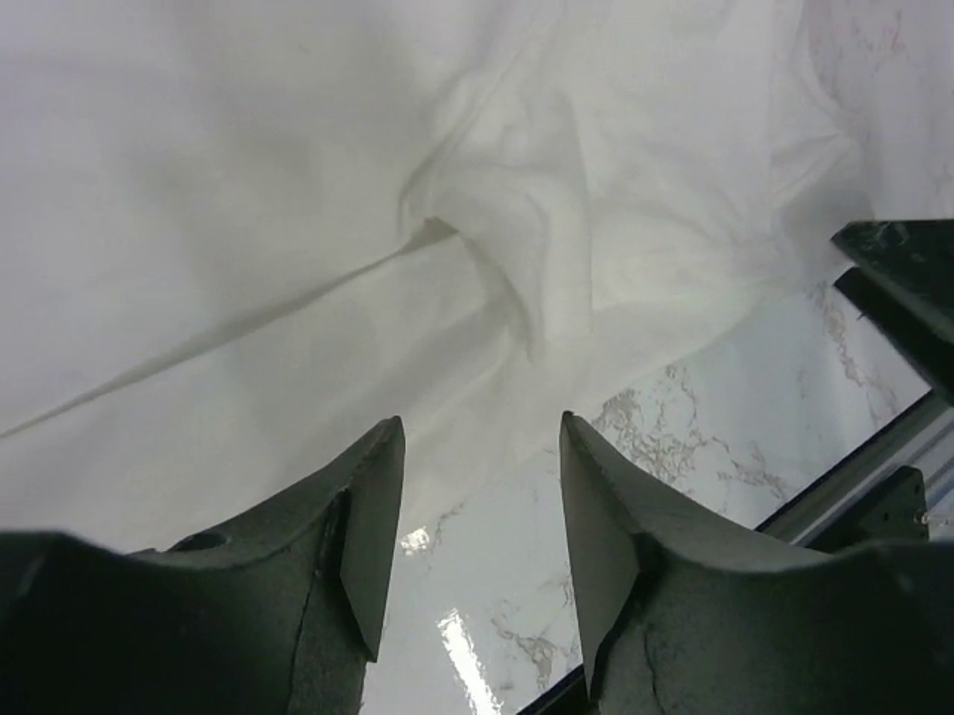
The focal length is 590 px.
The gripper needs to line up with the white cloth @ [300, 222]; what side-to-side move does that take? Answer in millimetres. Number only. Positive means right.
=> -61
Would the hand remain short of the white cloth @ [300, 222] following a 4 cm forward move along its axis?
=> yep
